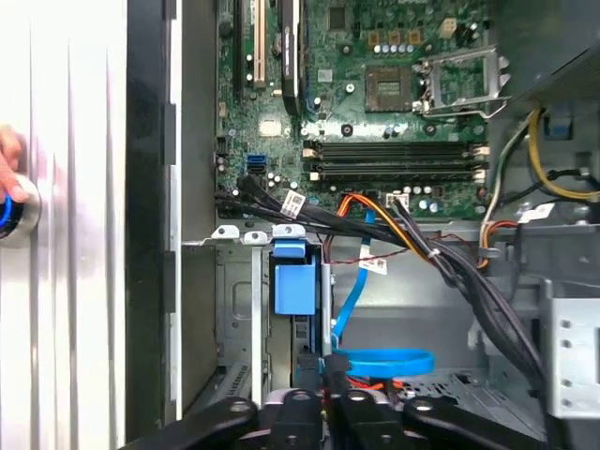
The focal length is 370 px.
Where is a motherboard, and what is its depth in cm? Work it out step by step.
Pixel: (323, 86)
Edge pixels: (217, 110), (462, 110)
Size in pixels = 462 − 217 = 245 px
Actual size ≈ 21.9 cm
Distance from the camera = focal length × actual size ÷ size in pixels = 370 × 21.9 ÷ 245 = 33.1 cm
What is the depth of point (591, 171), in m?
0.336
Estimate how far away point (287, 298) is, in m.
0.197
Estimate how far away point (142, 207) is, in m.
0.185
